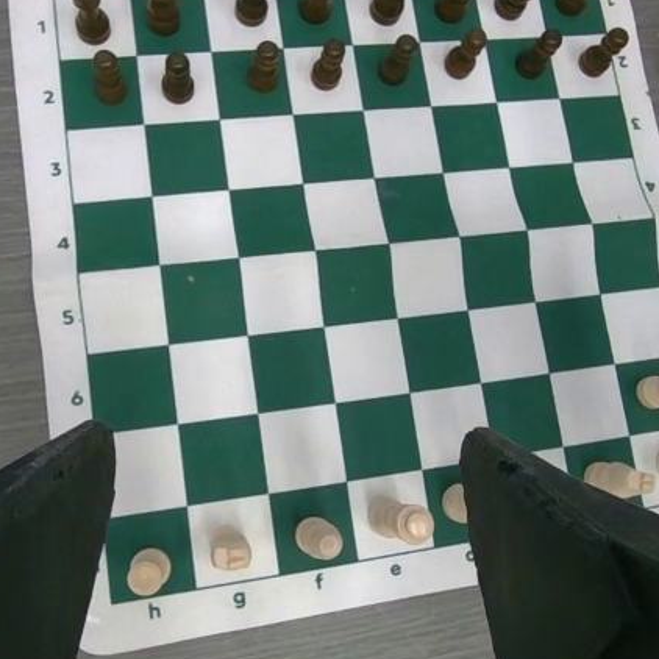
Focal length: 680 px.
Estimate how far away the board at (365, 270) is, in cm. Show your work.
True size ≈ 29.0 cm
Opposite edges: (328, 23), (414, 596)
Size in pixels = √((414 - 328)² + (596 - 23)²) = 579 px
Depth = focal length × true size / size in pixels = 680 × 29.0 / 579 = 34.1 cm
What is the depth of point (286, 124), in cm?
33.8
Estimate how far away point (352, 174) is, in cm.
33.9
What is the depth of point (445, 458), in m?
0.32
